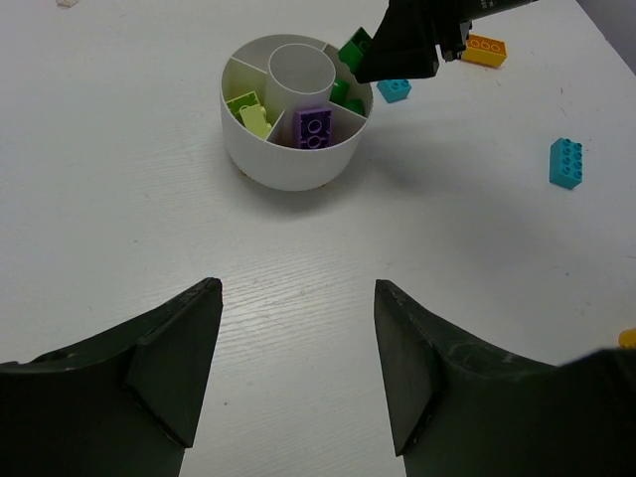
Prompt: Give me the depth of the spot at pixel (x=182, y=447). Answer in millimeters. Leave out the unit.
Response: 107

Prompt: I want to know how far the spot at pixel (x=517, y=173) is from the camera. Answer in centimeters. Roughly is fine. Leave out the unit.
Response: 51

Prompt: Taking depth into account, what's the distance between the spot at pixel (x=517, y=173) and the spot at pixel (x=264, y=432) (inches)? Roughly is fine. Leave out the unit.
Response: 17

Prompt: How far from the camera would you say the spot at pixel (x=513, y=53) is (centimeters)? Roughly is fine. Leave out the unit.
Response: 60

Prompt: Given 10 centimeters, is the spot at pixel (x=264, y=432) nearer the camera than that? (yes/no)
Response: no

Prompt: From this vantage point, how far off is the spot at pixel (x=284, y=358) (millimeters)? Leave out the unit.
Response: 365

